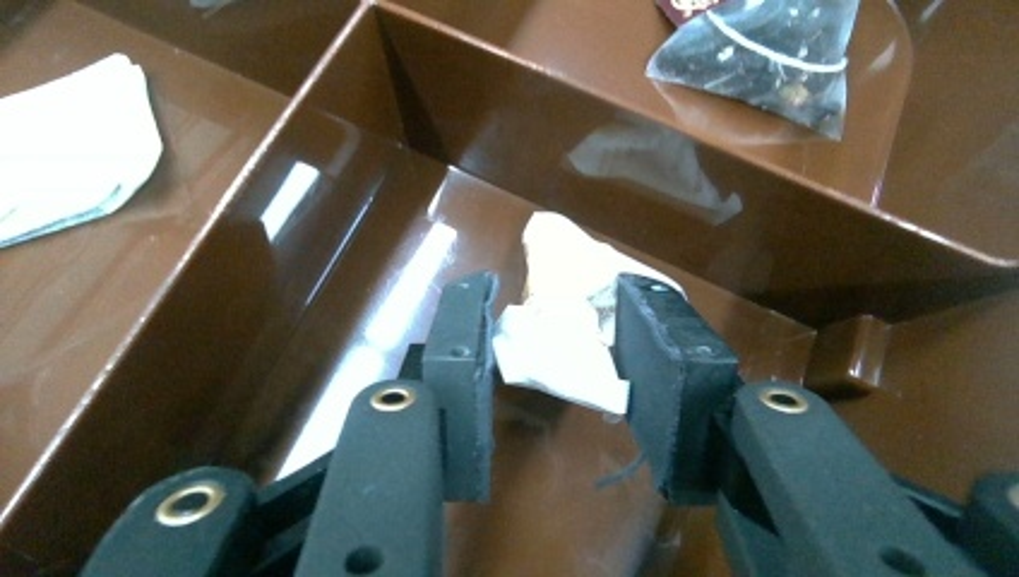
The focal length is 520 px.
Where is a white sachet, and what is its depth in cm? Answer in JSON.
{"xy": [73, 145], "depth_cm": 12.7}
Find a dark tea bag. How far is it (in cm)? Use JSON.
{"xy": [767, 61], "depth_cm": 13.2}
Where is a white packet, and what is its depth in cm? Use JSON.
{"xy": [558, 349], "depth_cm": 8.5}
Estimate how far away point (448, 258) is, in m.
0.131
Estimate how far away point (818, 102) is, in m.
0.140
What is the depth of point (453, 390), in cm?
7.0
